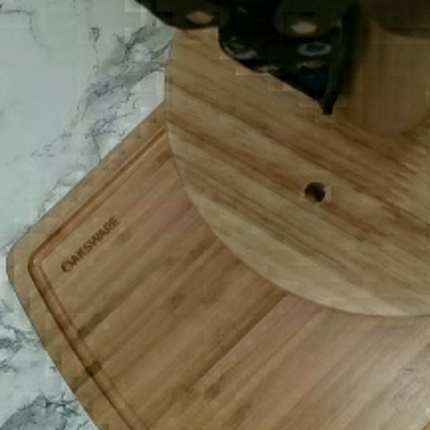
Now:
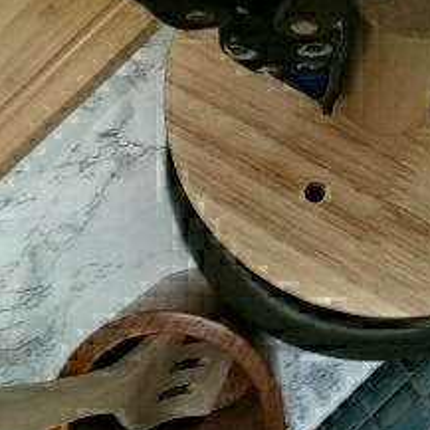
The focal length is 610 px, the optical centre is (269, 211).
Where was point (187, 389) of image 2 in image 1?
out of view
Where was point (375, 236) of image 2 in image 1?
moved
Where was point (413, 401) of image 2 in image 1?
out of view
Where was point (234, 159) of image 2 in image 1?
moved
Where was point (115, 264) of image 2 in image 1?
out of view
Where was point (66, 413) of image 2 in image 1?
out of view
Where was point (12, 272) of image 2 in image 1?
out of view
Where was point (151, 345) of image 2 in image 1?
out of view
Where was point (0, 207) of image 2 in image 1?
out of view
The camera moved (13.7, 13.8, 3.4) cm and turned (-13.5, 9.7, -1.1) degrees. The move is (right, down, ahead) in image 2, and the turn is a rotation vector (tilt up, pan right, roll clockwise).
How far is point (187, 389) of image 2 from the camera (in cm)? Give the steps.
In image 1: out of view, so can't triangulate
Estimated depth ≈ 32.7 cm
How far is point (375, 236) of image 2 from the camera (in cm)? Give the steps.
In image 1: it moved, so can't triangulate
Estimated depth ≈ 17.4 cm
